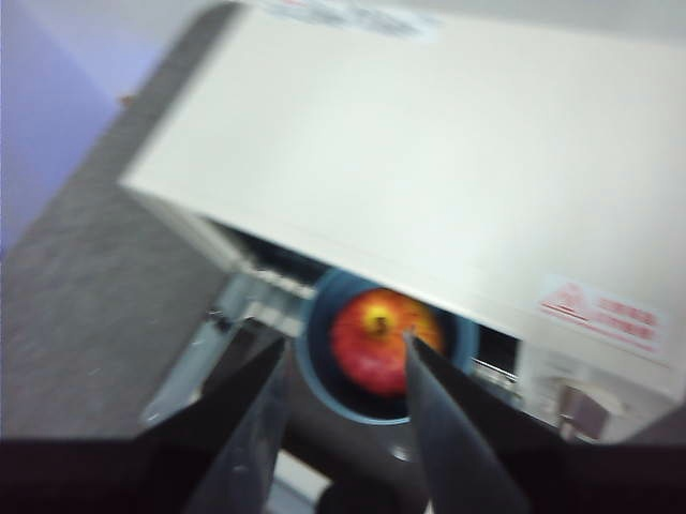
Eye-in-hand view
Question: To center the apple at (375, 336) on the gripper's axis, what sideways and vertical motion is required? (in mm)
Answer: right: 16 mm and down: 86 mm

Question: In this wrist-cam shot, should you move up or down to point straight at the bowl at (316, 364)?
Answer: down

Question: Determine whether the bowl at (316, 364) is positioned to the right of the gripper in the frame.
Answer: no

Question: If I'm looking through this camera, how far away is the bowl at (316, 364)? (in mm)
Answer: 316 mm

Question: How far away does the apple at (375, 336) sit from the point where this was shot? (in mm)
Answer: 305 mm

